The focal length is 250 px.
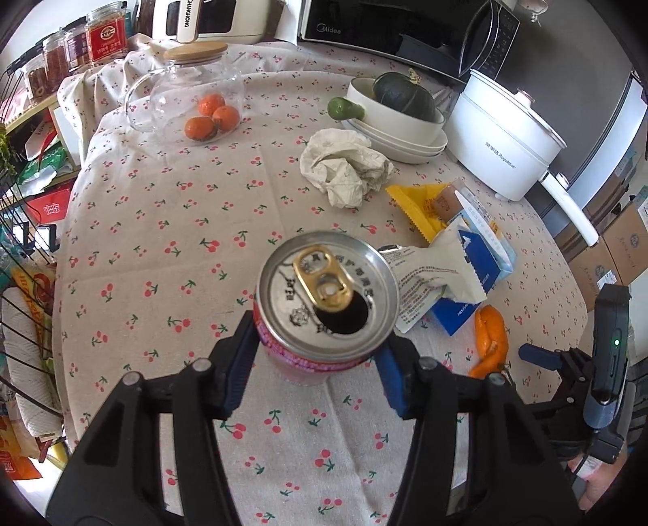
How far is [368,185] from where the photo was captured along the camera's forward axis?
268 millimetres

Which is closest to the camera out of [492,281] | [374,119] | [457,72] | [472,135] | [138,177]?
[492,281]

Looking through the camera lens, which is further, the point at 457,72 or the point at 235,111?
the point at 457,72

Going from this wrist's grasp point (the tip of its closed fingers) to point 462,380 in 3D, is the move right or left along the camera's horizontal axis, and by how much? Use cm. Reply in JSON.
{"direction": "right", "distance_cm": 5.5}

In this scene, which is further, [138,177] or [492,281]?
[138,177]

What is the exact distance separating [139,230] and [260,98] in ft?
1.004

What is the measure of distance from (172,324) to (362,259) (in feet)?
0.498

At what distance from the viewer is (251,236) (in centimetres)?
21.6

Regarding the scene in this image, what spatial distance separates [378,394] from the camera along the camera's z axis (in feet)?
0.531

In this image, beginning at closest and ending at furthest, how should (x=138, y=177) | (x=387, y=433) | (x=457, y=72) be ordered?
1. (x=387, y=433)
2. (x=138, y=177)
3. (x=457, y=72)

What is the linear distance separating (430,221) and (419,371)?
209mm

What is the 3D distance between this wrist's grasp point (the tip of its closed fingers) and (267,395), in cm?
7.2

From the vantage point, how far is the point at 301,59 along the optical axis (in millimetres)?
336

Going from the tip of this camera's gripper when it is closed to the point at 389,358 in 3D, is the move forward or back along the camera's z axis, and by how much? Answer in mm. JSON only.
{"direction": "back", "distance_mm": 45}

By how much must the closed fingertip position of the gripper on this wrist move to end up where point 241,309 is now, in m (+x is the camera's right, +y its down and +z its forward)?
(-0.054, 0.007, 0.049)

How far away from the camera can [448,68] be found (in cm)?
34.7

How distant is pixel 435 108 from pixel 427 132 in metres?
0.072

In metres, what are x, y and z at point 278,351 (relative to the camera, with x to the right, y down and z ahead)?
(-0.012, 0.034, 0.082)

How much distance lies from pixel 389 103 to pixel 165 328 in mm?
365

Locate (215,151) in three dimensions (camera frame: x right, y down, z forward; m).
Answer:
(-0.121, -0.128, 0.274)

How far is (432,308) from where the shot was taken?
0.610 feet

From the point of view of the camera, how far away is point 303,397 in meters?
0.153

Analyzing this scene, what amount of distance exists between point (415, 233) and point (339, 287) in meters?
0.207

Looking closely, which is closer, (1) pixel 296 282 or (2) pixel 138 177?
(1) pixel 296 282

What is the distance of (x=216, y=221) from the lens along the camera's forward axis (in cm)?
21.9

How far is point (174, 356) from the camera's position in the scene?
0.149 metres

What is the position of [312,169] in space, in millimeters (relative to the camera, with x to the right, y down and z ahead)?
(-1, -92, 260)
